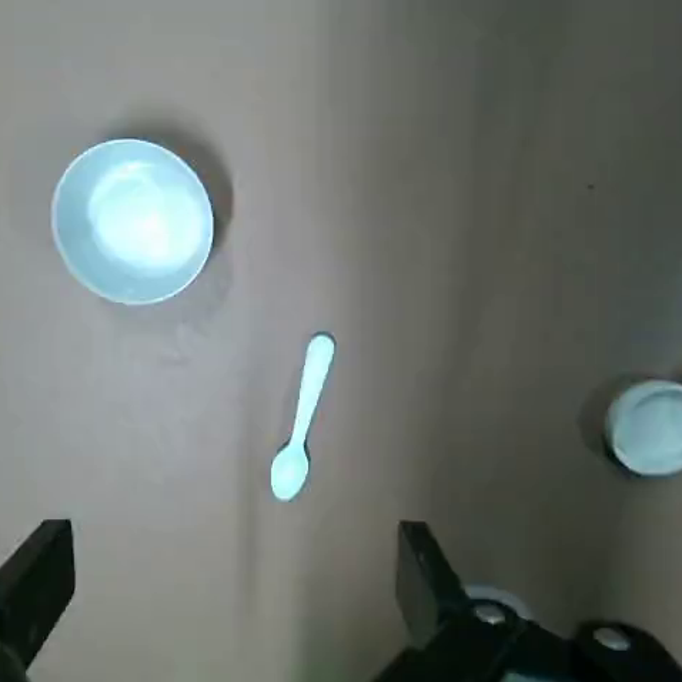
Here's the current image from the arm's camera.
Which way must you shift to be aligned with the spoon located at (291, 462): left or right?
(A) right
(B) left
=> A
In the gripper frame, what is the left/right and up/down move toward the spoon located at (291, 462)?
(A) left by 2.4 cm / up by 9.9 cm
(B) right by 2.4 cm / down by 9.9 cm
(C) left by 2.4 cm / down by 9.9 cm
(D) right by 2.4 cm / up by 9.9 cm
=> B
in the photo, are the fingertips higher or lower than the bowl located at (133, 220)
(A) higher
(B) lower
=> B
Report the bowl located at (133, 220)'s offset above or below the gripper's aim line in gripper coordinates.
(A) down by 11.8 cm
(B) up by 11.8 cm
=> B
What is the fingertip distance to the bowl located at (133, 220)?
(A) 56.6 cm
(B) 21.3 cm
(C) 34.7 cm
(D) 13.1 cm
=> C
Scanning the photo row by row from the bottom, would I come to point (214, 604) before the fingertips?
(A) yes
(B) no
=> A
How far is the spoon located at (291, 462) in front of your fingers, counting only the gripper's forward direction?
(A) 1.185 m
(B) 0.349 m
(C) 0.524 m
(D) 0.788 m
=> B
